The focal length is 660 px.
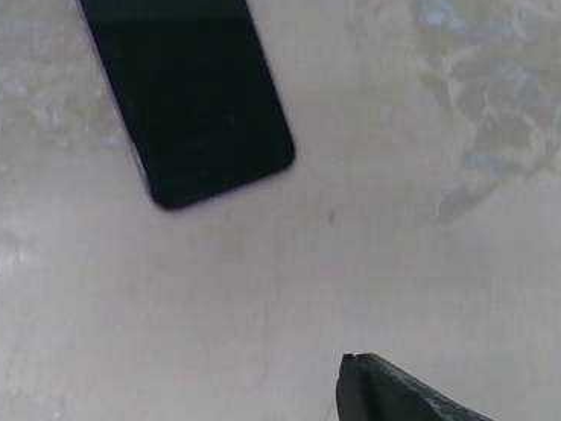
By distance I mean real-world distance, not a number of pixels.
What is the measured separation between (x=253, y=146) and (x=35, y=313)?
12.5 centimetres

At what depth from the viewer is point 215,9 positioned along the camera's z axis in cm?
30.1

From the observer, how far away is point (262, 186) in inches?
12.06

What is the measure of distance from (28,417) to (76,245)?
8.3 centimetres

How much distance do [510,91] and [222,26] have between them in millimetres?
142

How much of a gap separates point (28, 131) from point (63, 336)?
0.308 ft

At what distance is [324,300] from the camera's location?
31.3 cm

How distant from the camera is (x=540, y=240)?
0.338 meters

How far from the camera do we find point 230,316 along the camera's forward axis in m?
0.303

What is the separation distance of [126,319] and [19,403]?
0.206ft

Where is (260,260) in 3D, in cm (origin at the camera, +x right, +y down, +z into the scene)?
(-1.0, 2.4, 30.6)

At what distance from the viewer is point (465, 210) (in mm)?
330

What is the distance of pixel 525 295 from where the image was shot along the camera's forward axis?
337 millimetres

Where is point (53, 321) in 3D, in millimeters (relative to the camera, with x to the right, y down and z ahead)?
(-103, 50, 284)

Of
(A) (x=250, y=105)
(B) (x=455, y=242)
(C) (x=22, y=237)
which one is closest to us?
(C) (x=22, y=237)

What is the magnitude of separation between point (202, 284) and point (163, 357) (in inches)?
1.52

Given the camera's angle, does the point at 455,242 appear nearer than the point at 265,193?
No

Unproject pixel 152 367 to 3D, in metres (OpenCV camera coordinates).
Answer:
(-0.060, 0.073, 0.295)

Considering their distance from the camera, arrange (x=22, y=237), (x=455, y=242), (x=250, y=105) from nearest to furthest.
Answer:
(x=22, y=237) → (x=250, y=105) → (x=455, y=242)

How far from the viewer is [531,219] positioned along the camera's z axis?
33.7 centimetres

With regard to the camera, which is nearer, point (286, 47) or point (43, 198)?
point (43, 198)

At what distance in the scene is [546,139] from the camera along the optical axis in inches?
13.34
